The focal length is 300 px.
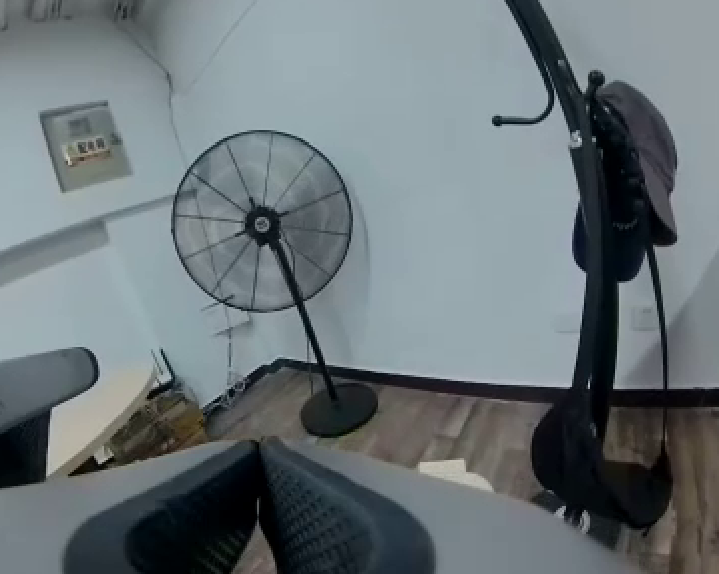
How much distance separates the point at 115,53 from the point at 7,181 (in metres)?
1.261

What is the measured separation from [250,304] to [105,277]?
104.9cm

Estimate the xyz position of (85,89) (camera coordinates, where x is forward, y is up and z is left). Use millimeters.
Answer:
(1237, 1354, 1662)

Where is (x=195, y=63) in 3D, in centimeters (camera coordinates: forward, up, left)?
(150.9, 148.1, 94.5)

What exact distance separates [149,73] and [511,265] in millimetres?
2541

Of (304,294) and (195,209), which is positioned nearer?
(195,209)

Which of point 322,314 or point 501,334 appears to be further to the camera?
point 322,314

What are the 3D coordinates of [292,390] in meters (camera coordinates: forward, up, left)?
(1.946, -0.693, 0.422)

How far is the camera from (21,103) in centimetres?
91.0

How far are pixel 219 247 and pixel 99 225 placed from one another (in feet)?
3.313

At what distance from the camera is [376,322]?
5.342 ft

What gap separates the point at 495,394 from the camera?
1391 mm

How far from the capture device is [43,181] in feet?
3.466

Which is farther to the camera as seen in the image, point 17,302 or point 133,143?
point 133,143

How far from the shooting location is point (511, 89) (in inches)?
37.17

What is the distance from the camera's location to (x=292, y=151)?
1.230m

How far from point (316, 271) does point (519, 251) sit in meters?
0.820

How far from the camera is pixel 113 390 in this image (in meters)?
0.667

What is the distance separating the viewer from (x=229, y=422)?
1.719 m

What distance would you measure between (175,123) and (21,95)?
1075 mm

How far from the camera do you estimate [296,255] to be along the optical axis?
136.5cm
